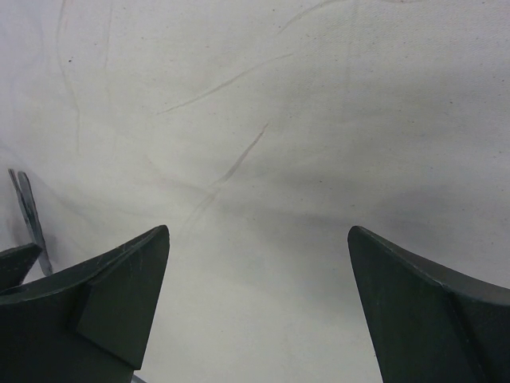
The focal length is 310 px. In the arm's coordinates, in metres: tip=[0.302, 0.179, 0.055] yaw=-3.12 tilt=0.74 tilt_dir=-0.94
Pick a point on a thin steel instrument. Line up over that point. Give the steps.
Thin steel instrument: pixel (28, 211)
Where the gripper would land: (292, 209)
Gap right in the image ~ -0.298 m
Gap up in the image ~ -0.049 m
Image right, in the arm's axes = (cos(yaw), sin(yaw)) = (cos(-3.12), sin(-3.12)) = (-1.000, -0.022)
Image up, in the arm's axes = (-sin(yaw), cos(yaw)) = (0.022, -1.000)
Move = gap right * image right + gap up * image up = -0.298 * (-1.000, -0.022) + (-0.049) * (0.022, -1.000) = (0.297, 0.056) m
Goal = tip + move = (0.302, 0.179) + (0.297, 0.056) = (0.599, 0.235) m
Length of the move = sqrt(0.297**2 + 0.056**2) = 0.302 m
Lined up before the move (within 0.02 m)? 0.302 >= 0.02, so no
